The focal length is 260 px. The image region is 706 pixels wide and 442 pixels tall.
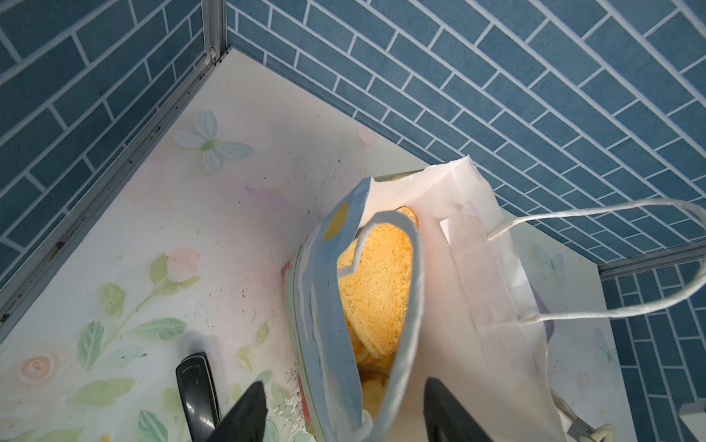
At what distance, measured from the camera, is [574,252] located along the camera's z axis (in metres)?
0.778

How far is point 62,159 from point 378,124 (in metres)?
0.532

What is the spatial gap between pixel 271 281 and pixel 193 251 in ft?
0.376

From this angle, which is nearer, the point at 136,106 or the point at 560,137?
the point at 136,106

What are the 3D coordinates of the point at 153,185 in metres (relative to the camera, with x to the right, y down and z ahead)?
(-0.295, -0.048, 0.372)

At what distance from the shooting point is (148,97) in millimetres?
412

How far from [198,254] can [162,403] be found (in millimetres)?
171

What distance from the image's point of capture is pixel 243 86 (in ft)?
1.678

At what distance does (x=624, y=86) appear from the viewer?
0.463 metres

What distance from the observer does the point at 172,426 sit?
10.53 inches

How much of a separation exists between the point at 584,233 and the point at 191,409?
0.971 metres

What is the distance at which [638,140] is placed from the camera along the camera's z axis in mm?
523

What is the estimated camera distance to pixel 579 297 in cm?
69.6

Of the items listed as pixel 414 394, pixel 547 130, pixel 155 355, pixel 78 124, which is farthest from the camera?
pixel 547 130

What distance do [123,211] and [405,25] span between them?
1.704 feet

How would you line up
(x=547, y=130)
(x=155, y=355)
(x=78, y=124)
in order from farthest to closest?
1. (x=547, y=130)
2. (x=78, y=124)
3. (x=155, y=355)

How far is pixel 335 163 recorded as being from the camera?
1.734 feet

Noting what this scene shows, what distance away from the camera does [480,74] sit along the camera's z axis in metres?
0.497

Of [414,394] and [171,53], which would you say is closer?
[414,394]

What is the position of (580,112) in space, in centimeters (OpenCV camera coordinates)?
(41.8, -18.4, 50.5)

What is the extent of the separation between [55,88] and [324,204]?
351mm

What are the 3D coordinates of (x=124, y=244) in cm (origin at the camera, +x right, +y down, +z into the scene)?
(-30.3, 2.9, 32.6)

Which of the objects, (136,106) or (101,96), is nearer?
(101,96)
